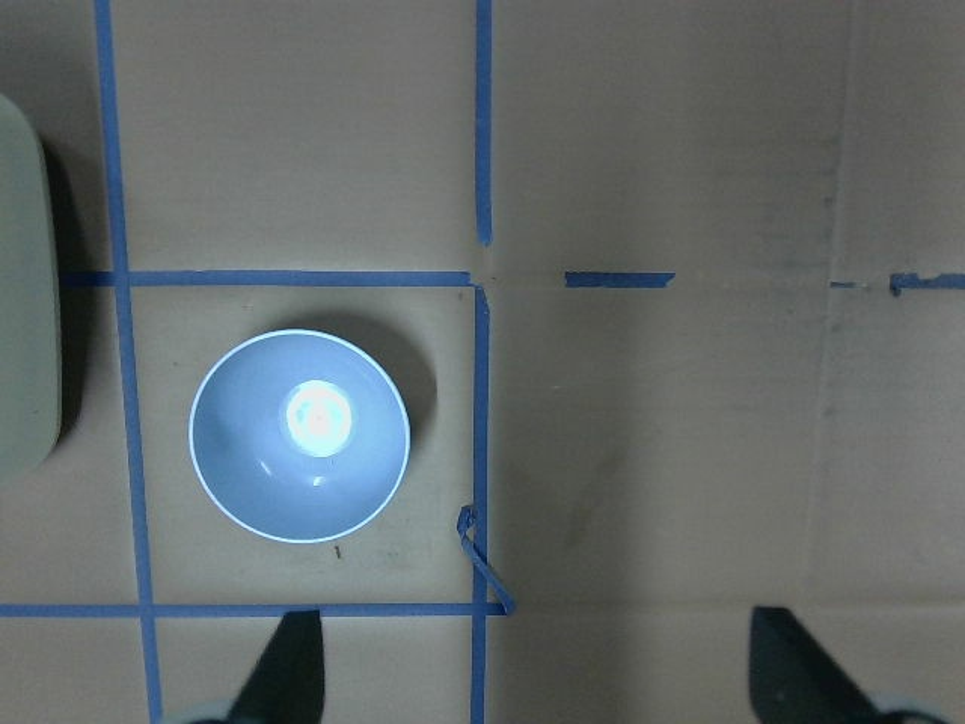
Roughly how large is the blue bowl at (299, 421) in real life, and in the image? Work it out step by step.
Actual size: about 13.3 cm
Opposite edges: (189, 435), (409, 435)
Size in the image = 409 - 189 = 220 px
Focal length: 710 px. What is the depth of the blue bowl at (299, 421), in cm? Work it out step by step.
Depth = focal length * actual size / size in the image = 710 * 13.3 / 220 = 42.9 cm
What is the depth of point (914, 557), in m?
0.503
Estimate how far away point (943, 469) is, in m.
0.493
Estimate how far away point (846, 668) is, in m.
0.519
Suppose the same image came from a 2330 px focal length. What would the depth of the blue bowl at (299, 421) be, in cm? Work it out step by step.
Depth = focal length * actual size / size in the image = 2330 * 13.3 / 220 = 140.9 cm
